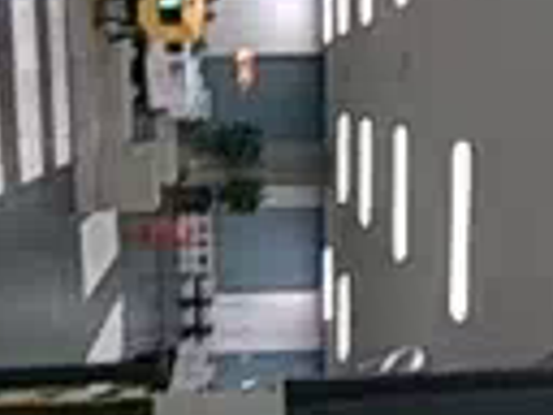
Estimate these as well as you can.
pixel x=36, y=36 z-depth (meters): 5.24
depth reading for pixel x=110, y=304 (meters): 7.84
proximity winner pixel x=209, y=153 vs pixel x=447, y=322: pixel x=447, y=322
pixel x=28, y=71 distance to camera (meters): 4.97
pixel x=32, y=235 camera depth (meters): 5.06
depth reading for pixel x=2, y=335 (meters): 4.33
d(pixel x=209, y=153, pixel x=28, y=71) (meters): 8.74
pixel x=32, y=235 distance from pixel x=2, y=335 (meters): 0.85
